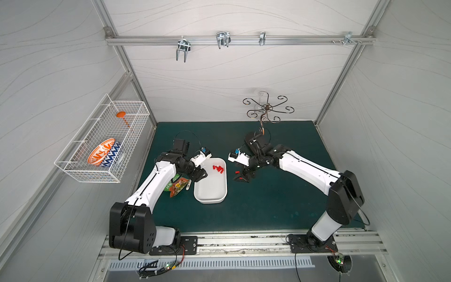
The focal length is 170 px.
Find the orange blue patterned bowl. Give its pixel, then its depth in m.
(103, 156), 0.582 m
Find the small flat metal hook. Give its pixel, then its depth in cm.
(262, 40), 79.5 cm
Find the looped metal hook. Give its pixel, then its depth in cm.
(224, 37), 77.2 cm
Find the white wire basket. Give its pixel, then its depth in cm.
(101, 150), 66.2 cm
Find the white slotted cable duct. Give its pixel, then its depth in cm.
(302, 262), 71.8 cm
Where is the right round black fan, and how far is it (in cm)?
(342, 263), 72.7 cm
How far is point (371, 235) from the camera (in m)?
0.796
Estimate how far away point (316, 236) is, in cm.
64.1
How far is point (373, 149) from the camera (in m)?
0.799
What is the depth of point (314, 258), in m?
0.725
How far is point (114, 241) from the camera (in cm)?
42.4
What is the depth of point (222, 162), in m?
0.964
